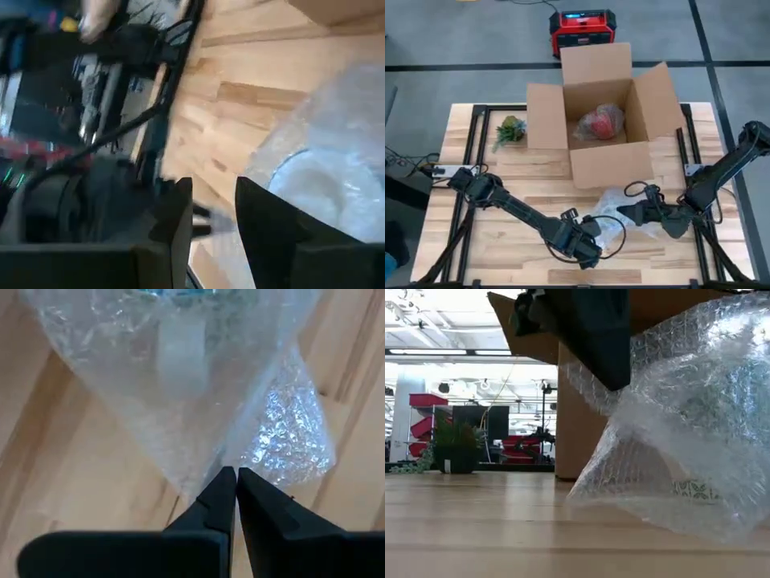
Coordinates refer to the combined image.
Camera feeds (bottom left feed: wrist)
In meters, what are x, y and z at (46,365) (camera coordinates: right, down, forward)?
(-0.108, -0.050, 0.202)

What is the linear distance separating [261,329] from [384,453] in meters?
0.12

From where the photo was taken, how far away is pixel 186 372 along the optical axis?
18.6cm

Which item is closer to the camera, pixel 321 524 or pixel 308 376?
pixel 321 524

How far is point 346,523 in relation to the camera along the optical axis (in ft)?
0.57

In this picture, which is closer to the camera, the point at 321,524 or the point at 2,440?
the point at 321,524

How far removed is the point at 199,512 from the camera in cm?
6.6

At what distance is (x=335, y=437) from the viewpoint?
0.18 meters

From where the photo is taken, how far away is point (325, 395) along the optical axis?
0.588ft

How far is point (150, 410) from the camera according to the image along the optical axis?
190 millimetres

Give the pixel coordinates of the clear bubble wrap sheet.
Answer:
(220, 385)

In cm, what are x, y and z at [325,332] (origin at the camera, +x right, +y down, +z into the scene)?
(9.7, -7.4, 18.2)

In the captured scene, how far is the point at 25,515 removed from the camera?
197mm

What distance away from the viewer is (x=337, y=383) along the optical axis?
7.05 inches

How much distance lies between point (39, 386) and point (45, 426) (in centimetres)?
3.0

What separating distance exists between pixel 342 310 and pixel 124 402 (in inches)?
6.84

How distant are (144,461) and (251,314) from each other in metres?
0.13
